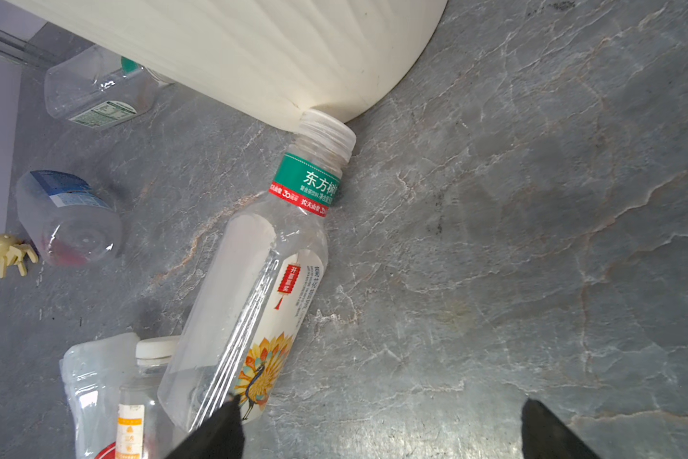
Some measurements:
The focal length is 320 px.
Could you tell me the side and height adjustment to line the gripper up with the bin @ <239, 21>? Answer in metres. Roughly 0.062m left and 0.102m up.
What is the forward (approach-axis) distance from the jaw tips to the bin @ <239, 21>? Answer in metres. 0.110m more.
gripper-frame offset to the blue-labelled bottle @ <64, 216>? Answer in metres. It's 0.316m left, 0.044m down and 0.239m forward in the gripper's frame.
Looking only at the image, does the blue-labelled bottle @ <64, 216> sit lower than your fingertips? No.
